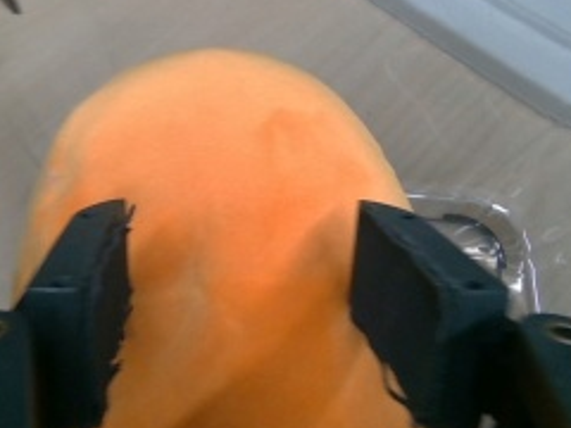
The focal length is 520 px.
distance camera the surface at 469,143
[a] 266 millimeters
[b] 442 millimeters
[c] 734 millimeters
[a]
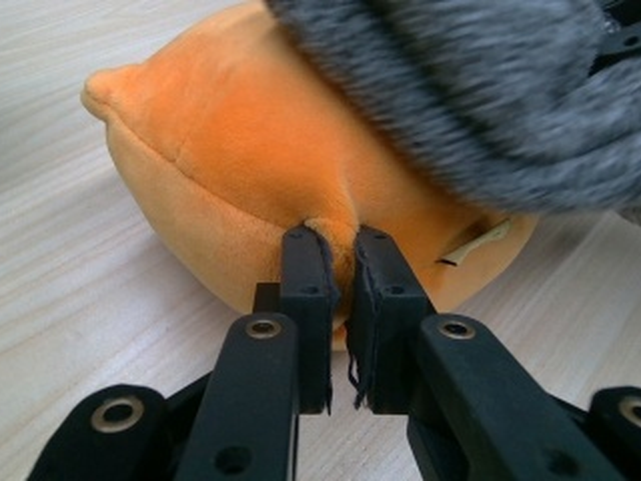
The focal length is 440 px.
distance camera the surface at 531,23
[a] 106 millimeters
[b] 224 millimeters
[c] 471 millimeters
[a]
